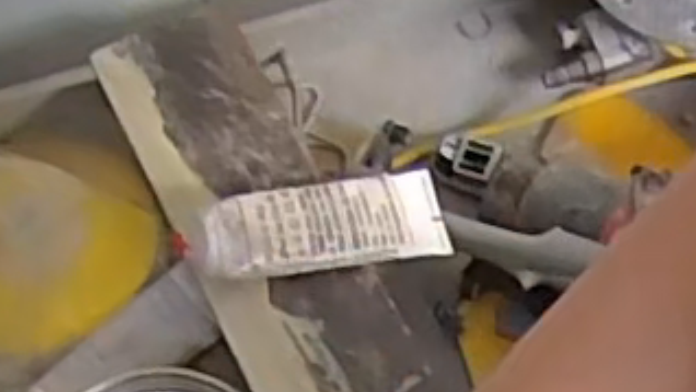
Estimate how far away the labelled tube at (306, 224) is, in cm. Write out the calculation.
Edges: (191, 244), (442, 211)
Real size ≈ 13.8 cm
Size in the image = √((442 − 191)² + (244 − 211)²) = 253 px
Focal length ≈ 1260 px
Distance from the camera = focal length × real size / size in the image = 1260 × 13.8 / 253 = 68.7 cm
